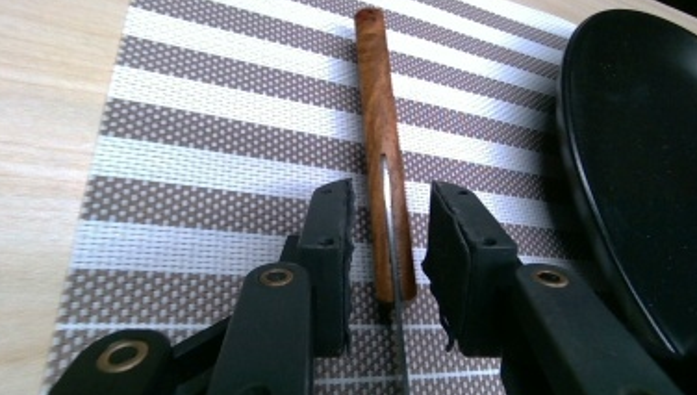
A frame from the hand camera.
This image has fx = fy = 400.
The distance from the brown wooden handle at (379, 114) to the black plate at (660, 160) is 153 millimeters.
The camera sees the brown wooden handle at (379, 114) at a depth of 107 millimeters.
Measured from the camera, the striped placemat at (223, 114) is 116 millimeters away.
The depth of the surface at (601, 25) is 176 millimeters.
